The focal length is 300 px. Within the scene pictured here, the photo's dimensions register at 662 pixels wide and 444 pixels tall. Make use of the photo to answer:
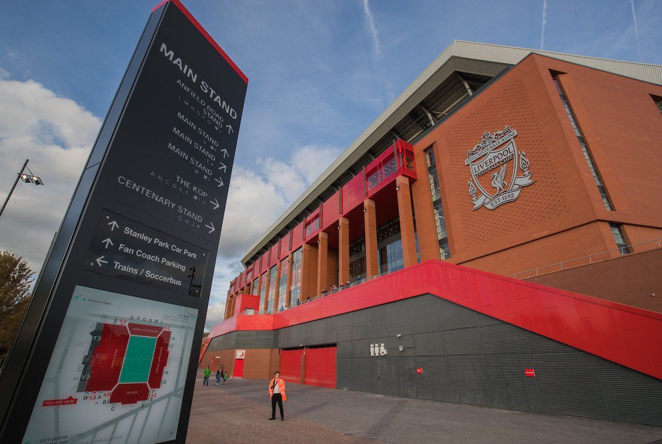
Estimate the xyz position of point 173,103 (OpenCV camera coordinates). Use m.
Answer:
(-2.16, -1.63, 4.16)

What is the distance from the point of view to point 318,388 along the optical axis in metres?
22.4

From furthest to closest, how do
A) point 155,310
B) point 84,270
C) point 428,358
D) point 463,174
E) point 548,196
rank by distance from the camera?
point 463,174
point 548,196
point 428,358
point 155,310
point 84,270

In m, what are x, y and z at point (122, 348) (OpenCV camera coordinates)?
(-2.12, 1.29, 3.09)

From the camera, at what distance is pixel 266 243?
199ft

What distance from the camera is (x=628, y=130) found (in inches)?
816

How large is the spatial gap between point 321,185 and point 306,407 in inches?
1229

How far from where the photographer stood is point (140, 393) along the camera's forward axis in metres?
3.17

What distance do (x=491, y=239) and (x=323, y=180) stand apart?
24687 mm

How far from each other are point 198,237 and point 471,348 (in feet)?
45.2

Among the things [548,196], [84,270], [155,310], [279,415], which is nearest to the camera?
[84,270]

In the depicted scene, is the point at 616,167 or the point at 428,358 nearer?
the point at 428,358

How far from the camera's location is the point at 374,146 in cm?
3553

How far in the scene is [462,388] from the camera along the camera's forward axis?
13.8 m

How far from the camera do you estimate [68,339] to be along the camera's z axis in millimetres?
2715

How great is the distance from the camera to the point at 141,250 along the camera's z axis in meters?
3.49

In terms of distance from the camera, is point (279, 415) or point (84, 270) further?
point (279, 415)

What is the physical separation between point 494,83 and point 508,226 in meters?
11.7

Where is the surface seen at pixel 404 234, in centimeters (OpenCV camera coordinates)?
(621, 106, 2583)

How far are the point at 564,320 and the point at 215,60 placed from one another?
44.1 ft

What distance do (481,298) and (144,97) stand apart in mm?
14294

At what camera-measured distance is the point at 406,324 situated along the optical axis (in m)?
17.3

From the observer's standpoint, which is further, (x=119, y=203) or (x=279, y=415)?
(x=279, y=415)
